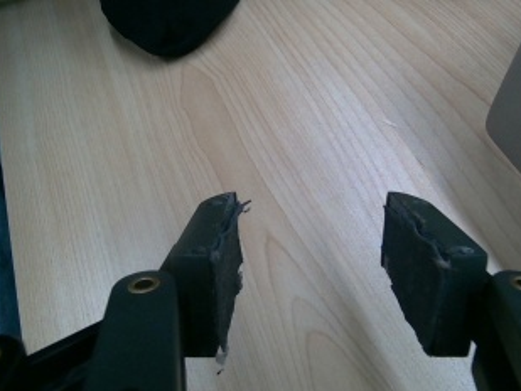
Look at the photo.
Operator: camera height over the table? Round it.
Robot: 0.16 m
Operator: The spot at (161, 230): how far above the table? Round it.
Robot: 0.00 m
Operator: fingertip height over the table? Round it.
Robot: 0.06 m
